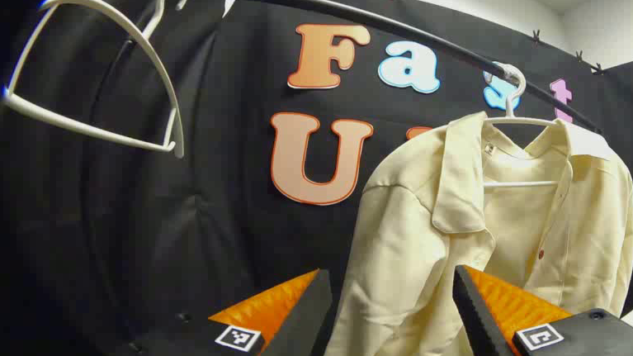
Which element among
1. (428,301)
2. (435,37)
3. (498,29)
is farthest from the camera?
(498,29)

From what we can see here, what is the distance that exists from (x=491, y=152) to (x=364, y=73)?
0.687 meters

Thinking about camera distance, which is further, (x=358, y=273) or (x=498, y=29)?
(x=498, y=29)

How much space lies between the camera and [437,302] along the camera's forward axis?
0.912 feet

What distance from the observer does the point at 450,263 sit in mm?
282

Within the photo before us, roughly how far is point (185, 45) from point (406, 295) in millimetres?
960

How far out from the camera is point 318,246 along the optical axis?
2.855 feet

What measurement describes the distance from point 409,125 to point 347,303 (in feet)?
2.328

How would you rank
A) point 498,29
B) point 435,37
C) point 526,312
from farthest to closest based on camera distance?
point 498,29
point 435,37
point 526,312

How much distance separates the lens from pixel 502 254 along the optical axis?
0.277 m

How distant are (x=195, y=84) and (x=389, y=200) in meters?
0.833

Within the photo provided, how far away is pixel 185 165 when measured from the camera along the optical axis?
0.812m

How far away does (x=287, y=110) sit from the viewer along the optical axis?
2.889ft

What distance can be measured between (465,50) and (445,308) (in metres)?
0.376

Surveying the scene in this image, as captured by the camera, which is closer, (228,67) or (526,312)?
(526,312)

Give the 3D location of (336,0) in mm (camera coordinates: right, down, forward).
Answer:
(24, -858, 903)

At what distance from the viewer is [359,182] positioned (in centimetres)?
85.4

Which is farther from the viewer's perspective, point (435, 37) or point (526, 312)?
point (435, 37)

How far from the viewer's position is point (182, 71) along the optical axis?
745 mm

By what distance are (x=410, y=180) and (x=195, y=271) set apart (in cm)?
81.3

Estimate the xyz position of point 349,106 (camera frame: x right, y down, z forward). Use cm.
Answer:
(10.5, -27.2, 86.0)

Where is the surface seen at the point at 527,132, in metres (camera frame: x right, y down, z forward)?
(0.779, -0.182, 0.739)

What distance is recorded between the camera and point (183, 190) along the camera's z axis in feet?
2.647
